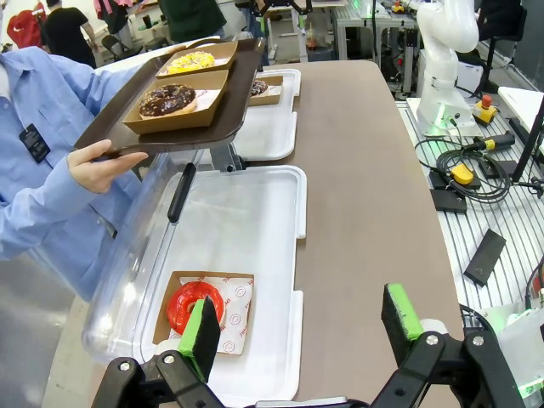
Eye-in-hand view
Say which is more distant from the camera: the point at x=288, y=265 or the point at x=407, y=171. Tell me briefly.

Farther: the point at x=407, y=171

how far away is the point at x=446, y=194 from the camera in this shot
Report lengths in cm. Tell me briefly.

Somewhere near 79.8 cm.

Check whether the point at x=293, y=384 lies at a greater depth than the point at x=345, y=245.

No.

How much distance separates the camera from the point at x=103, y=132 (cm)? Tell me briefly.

48.2 cm from the camera.

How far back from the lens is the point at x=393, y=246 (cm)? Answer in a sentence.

Its depth is about 52.1 cm.

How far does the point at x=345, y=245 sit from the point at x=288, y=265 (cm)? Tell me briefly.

Around 11.2 cm.

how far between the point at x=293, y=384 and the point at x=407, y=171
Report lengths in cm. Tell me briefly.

Approximately 51.7 cm.

